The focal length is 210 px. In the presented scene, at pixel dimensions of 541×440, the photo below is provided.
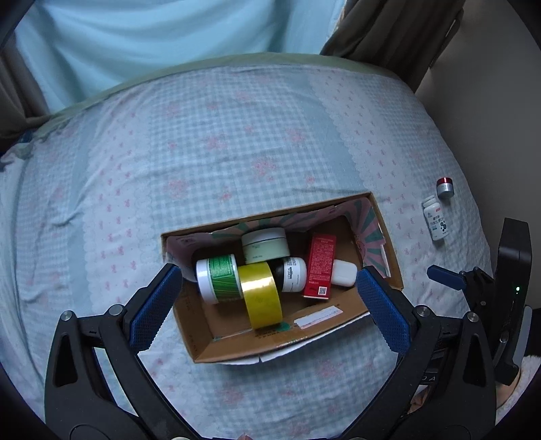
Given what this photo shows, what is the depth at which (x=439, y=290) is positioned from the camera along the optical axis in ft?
1.11

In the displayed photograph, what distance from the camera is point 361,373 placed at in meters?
0.27

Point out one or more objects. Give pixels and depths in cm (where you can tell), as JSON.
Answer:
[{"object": "yellow tape roll", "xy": [260, 294], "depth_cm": 23.1}, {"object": "light blue curtain", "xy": [152, 34]}, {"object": "green-labelled jar", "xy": [220, 277], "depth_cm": 24.7}, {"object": "open cardboard box", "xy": [229, 338], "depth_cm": 25.3}, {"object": "darker drape", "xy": [399, 30]}, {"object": "red carton", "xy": [319, 267], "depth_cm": 29.7}]

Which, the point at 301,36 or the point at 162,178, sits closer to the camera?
the point at 162,178

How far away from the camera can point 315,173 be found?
0.39 meters

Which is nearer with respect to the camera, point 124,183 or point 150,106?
point 124,183

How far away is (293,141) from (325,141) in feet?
0.23

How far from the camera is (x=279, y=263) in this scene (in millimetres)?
288

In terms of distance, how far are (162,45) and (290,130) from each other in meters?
0.62

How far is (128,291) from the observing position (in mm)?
272

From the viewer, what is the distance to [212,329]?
274 millimetres

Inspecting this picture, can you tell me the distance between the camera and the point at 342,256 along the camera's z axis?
0.34 metres

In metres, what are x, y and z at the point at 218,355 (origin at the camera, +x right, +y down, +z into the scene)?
(-0.062, 0.174, 0.194)

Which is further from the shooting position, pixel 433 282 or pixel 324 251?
pixel 433 282

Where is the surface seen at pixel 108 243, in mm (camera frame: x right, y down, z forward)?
(-297, 66, 291)

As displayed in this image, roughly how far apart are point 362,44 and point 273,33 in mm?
345

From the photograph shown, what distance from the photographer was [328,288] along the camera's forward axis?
0.29m

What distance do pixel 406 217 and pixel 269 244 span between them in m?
0.33
